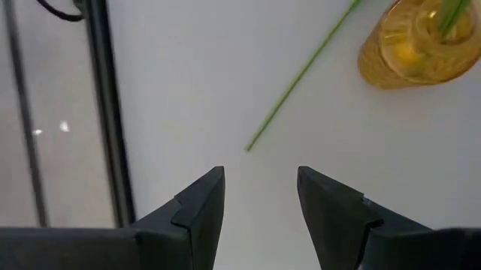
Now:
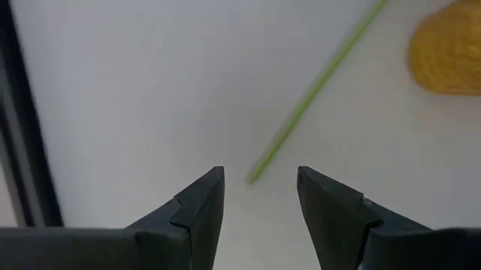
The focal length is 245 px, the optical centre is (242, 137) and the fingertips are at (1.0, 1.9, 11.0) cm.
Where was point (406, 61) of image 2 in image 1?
[357, 67]
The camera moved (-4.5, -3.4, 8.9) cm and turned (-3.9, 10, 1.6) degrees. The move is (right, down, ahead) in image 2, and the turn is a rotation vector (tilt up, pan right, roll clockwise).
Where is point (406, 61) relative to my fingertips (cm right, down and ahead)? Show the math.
Match in image 1: (357, 67)
Lens distortion: small
Corrected for the turn = (357, 67) rotated by (3.9, -10, -1.6) degrees = (308, 51)
Shift in x = 308 - 406 = -98 px
Pixels from centre = 308 - 242 = 66 px
Depth = (focal length * move right - pixels from centre * move ahead) / shift = (245 * (-4.5) - 66 * 8.9) / (-98) = (-1102.5 - 587.4) / (-98) = -1689.9 / (-98) = 17.2 cm
Right of the camera: about 11.7 cm
Down from the camera: about -5.5 cm
From the fingertips = (right, down, depth) - fingertips = (11.7, -5.5, 17.2) - (1.0, 1.9, 11.0) = (10.7, -7.4, 6.2) cm
Would the fingertips close on that exact spot? no
